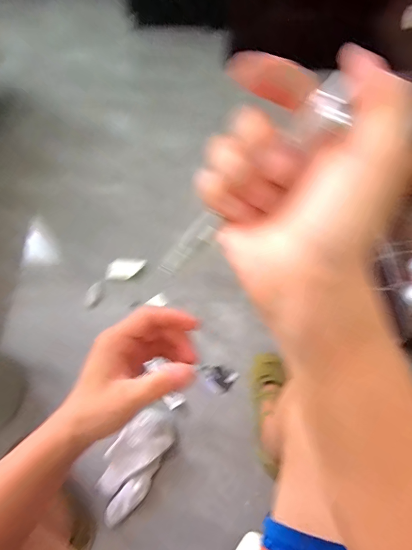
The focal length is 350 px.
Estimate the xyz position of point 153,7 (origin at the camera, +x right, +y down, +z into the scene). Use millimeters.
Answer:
(-219, -1115, 1458)

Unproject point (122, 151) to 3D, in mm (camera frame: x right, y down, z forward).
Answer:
(-364, -538, 1524)

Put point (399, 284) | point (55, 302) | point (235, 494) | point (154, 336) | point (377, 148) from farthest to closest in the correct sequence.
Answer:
point (55, 302)
point (399, 284)
point (235, 494)
point (154, 336)
point (377, 148)

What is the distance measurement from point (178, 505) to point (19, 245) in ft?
3.348

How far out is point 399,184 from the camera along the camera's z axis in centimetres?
14.4

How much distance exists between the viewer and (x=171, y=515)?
2.280ft

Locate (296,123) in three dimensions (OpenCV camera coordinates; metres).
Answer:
(0.043, -0.072, 0.166)

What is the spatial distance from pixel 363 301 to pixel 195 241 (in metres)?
0.095

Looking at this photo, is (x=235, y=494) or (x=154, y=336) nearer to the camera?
(x=154, y=336)

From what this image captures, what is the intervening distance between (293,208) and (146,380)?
0.537ft

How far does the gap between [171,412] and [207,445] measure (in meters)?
0.105

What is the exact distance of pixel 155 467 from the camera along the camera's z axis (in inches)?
27.13

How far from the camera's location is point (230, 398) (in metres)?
0.775

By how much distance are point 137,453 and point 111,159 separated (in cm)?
123.2

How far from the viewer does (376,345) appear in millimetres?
154

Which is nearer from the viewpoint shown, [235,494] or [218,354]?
[235,494]

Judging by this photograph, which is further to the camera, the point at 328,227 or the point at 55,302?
the point at 55,302

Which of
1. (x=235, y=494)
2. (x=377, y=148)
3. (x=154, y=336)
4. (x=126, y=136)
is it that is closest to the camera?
(x=377, y=148)

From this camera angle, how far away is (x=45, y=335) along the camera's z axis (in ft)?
4.052

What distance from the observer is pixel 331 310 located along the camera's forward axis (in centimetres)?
15.5

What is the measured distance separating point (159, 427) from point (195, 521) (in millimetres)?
196

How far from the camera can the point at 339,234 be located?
0.493ft

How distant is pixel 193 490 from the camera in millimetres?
717
